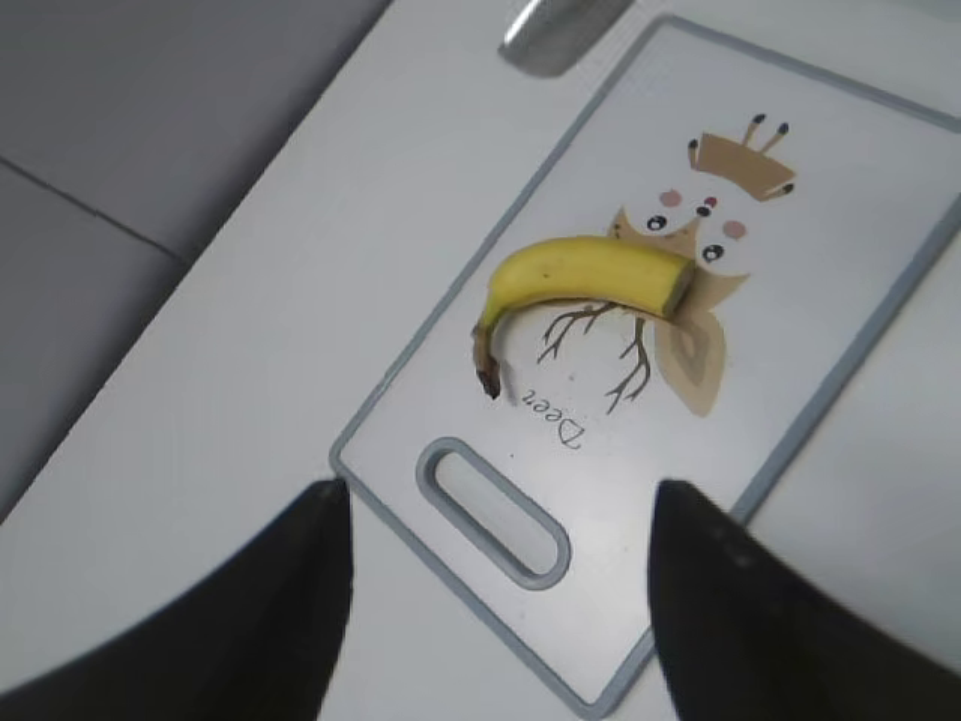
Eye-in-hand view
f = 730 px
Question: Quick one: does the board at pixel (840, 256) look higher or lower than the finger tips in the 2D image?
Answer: higher

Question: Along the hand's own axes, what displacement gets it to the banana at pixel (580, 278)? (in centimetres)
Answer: right 5.0 centimeters, down 4.2 centimeters, forward 29.6 centimeters

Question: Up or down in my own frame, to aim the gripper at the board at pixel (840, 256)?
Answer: down

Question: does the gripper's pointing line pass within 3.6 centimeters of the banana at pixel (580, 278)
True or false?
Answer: false

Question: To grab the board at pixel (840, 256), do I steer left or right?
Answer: right

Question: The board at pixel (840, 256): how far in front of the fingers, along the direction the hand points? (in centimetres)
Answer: roughly 28.0 centimeters

